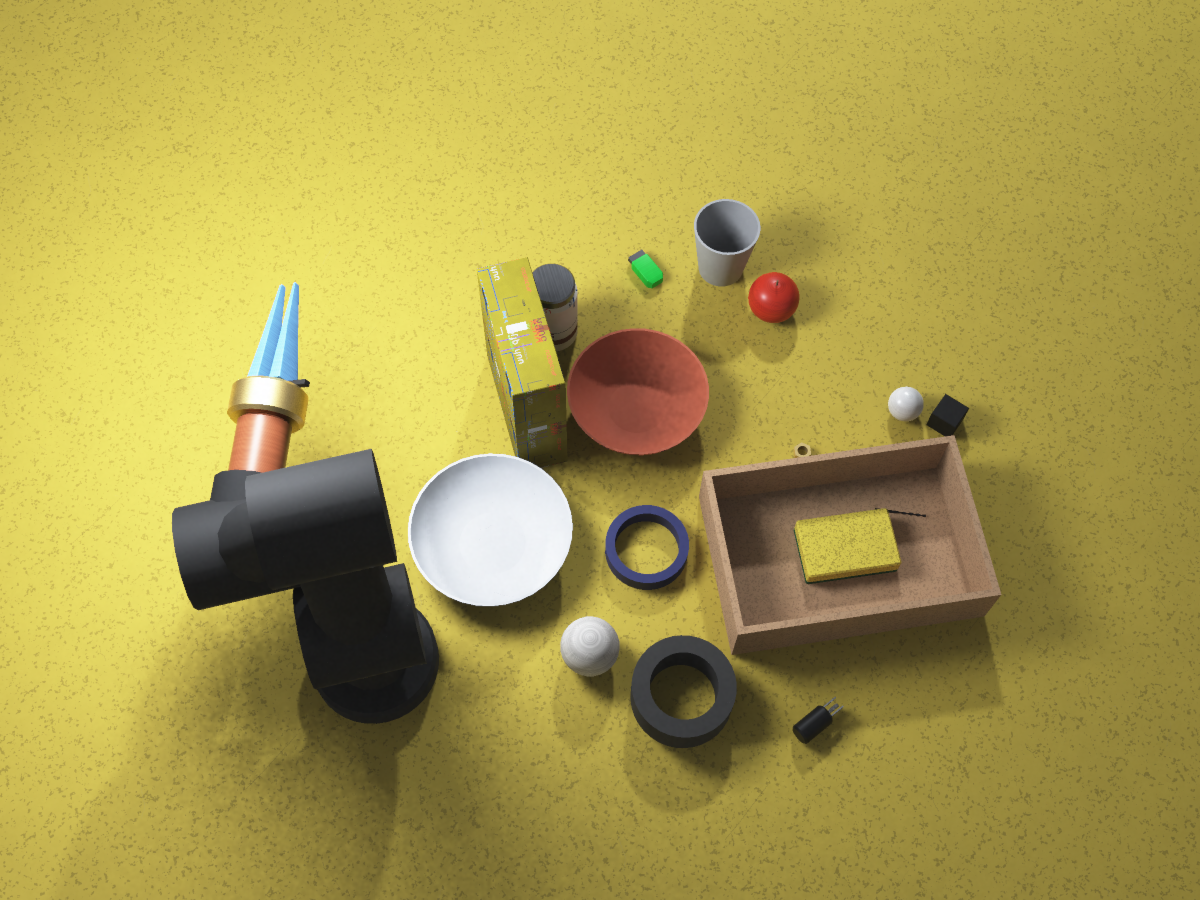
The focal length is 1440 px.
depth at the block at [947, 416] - 6 ft
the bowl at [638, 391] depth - 6 ft
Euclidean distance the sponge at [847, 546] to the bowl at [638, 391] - 1 ft
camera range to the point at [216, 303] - 6 ft
